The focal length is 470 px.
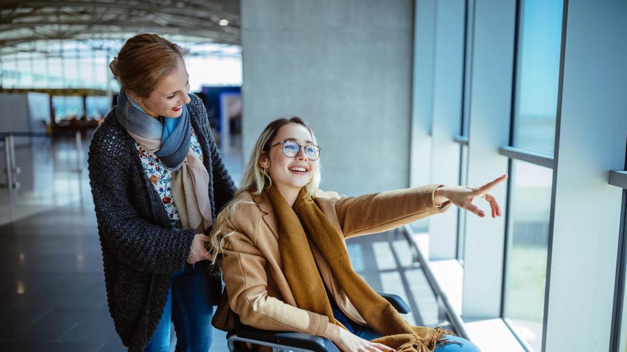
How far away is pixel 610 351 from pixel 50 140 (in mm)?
24751

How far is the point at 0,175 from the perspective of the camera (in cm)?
1095

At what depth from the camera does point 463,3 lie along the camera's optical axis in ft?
14.2

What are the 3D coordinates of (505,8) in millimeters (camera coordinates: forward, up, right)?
(2789, 992, 1132)

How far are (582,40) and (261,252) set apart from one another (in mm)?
1369

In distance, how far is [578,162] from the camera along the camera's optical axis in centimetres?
176

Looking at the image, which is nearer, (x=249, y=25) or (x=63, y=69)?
(x=249, y=25)

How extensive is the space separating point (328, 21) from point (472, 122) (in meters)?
3.40

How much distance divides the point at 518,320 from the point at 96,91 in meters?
32.0

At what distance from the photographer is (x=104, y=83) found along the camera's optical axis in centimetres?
3075

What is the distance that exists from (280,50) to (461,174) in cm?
268

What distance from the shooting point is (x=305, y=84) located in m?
5.85

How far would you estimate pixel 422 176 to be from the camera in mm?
5930

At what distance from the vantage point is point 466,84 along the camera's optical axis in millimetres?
4297

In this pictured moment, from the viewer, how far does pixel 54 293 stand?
4.01 meters

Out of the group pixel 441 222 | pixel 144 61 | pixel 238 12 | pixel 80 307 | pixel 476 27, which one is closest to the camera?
pixel 144 61

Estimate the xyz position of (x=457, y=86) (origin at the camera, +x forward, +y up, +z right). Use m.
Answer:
(4.30, 0.81, 1.31)

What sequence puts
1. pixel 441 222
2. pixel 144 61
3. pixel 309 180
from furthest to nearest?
pixel 441 222 > pixel 309 180 > pixel 144 61

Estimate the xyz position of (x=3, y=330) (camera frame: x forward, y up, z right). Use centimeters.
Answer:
(331, -108, -217)

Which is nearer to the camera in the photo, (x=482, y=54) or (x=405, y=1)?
(x=482, y=54)

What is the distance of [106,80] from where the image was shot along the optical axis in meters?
30.9

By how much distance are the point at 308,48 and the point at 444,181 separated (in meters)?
2.44

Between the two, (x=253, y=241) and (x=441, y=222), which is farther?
(x=441, y=222)
